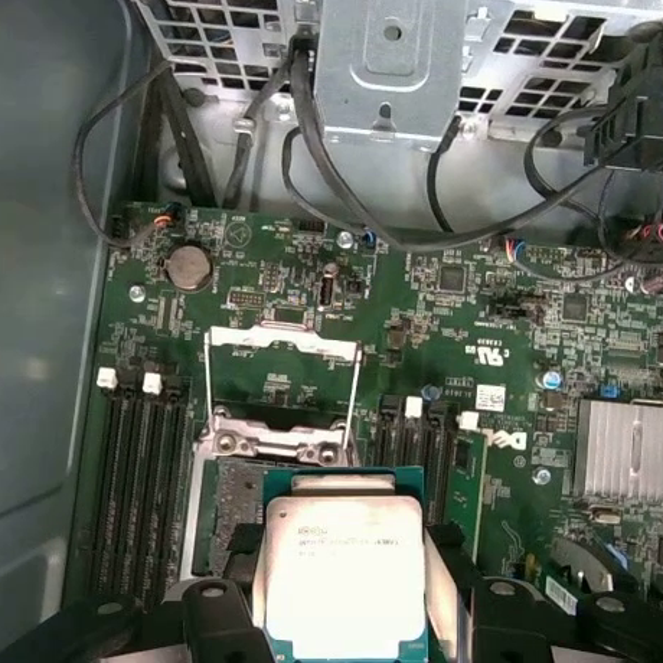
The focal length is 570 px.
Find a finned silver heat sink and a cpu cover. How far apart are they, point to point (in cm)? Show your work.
Finned silver heat sink: at (629, 456), depth ≈ 24.9 cm
Cpu cover: at (283, 339), depth ≈ 26.5 cm
Offset across the image ≈ 16.1 cm
Depth offset = 26.5 - 24.9 = 1.6 cm
Total distance = √(offset across the image² + depth offset²) = √(16.1² + 1.6²) = 16.2 cm
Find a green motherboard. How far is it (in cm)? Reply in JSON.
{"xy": [503, 319], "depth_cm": 26.5}
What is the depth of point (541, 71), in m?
0.237
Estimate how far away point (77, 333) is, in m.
0.254
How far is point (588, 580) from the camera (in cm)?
20.3
